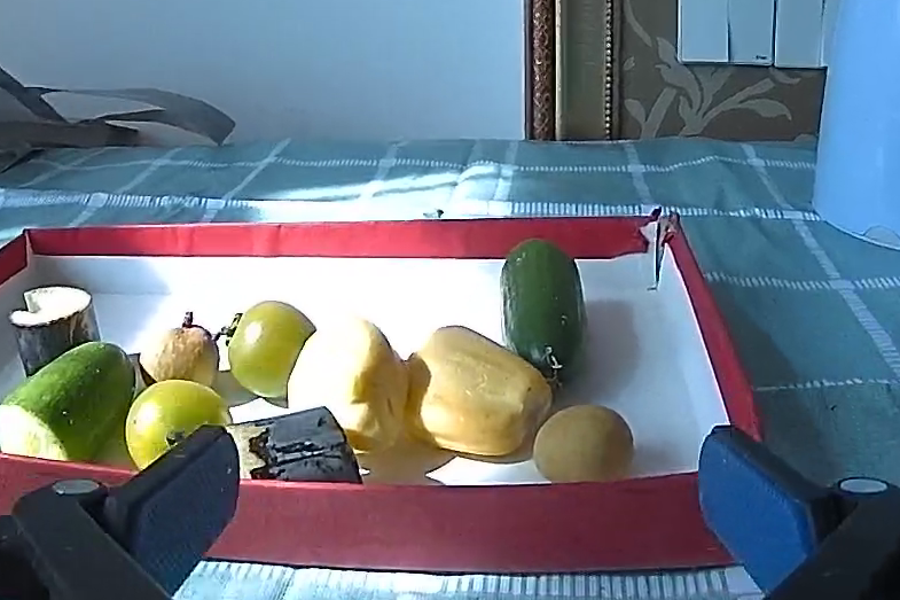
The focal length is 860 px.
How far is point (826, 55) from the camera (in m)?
0.706
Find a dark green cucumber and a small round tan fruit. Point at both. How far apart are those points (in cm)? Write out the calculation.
Dark green cucumber: at (545, 304), depth ≈ 31.4 cm
Small round tan fruit: at (582, 444), depth ≈ 24.6 cm
Offset across the image ≈ 3.6 cm
Depth offset = 31.4 − 24.6 = 6.8 cm
Straight-line distance = √(offset across the image² + depth offset²) = √(3.6² + 6.8²) = 7.7 cm
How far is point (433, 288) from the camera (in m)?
0.385
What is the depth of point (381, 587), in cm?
21.9
